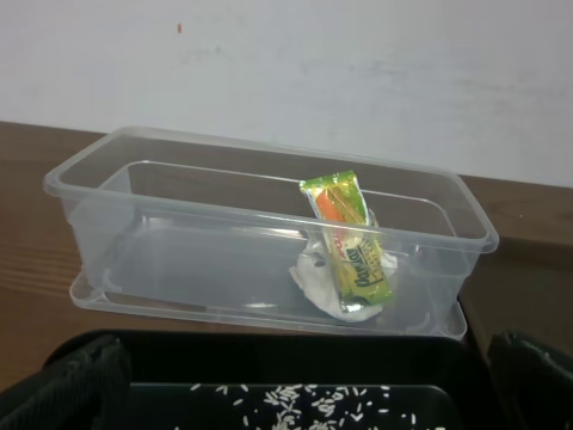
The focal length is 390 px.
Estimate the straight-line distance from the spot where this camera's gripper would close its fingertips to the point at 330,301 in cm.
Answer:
21.4

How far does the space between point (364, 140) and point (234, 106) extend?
202mm

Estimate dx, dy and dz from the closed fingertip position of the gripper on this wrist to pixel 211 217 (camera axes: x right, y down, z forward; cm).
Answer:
(-5.4, -3.2, 16.9)

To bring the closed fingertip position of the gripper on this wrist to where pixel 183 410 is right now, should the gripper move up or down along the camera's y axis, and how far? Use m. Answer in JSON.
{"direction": "down", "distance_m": 0.089}

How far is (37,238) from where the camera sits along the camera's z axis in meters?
0.39

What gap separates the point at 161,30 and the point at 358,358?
0.50m

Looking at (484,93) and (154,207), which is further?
(484,93)

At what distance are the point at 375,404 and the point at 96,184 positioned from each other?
273 millimetres

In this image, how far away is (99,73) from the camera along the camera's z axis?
0.58 meters

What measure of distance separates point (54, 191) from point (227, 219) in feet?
0.39

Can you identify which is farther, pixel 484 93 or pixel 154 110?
pixel 154 110

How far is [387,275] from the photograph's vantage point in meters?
0.28

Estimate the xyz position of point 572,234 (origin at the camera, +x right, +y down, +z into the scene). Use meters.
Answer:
(0.367, 0.025, 0.475)

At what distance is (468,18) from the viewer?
493mm

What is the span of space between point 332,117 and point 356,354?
1.296 feet

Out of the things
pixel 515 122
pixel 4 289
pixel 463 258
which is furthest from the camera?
pixel 515 122

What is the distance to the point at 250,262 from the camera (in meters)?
0.28

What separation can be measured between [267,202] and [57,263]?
200mm

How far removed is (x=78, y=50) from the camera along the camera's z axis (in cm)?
56.3

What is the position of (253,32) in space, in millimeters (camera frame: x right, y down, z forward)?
(-44, -247, 527)

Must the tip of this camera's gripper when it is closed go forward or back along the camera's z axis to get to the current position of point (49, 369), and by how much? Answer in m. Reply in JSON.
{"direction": "back", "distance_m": 0.020}

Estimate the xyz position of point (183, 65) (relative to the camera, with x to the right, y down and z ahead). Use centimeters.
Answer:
(-14.6, -21.3, 55.7)

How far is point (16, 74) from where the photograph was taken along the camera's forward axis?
589 millimetres

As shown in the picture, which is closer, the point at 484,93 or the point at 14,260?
the point at 14,260

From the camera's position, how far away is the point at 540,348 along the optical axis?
7.6 cm

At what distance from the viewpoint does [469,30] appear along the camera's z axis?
1.637 ft

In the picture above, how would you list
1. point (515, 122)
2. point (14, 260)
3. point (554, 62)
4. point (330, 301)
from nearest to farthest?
1. point (330, 301)
2. point (14, 260)
3. point (554, 62)
4. point (515, 122)
